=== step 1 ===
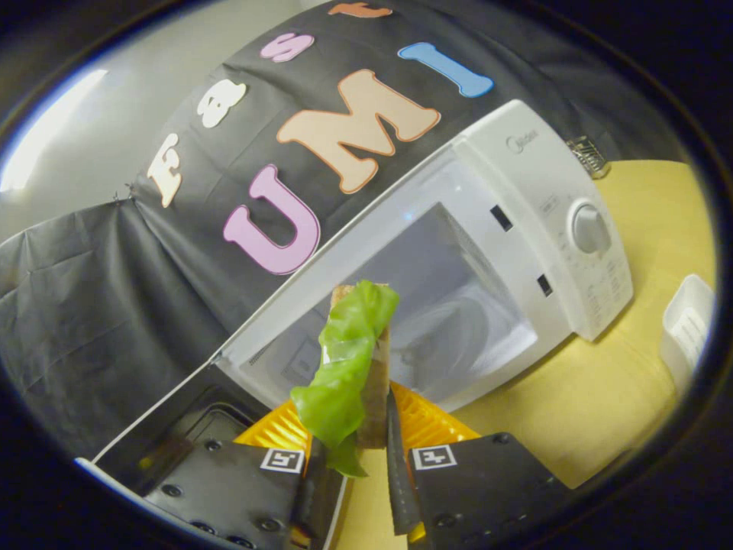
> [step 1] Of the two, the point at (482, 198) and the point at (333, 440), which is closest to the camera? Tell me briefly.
The point at (333, 440) is in front.
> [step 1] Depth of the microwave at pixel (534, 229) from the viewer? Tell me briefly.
6.0 inches or so.
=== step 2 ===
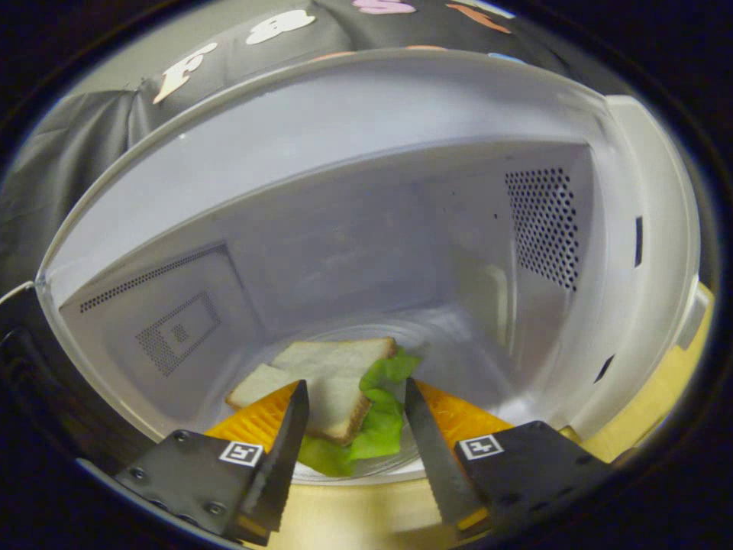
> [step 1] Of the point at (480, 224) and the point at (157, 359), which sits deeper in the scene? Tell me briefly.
My answer is the point at (157, 359).
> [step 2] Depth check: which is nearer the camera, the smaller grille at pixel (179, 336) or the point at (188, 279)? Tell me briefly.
The smaller grille at pixel (179, 336) is the nearer one.
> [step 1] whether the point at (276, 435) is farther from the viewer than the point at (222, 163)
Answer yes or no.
No
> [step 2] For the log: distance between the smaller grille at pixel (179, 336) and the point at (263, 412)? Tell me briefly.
My estimate is 6.9 inches.
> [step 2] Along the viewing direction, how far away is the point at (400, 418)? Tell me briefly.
It's 4.9 inches away.
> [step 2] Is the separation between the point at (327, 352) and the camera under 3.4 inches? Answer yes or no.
No
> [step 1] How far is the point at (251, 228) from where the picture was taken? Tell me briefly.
The depth is 26.0 inches.
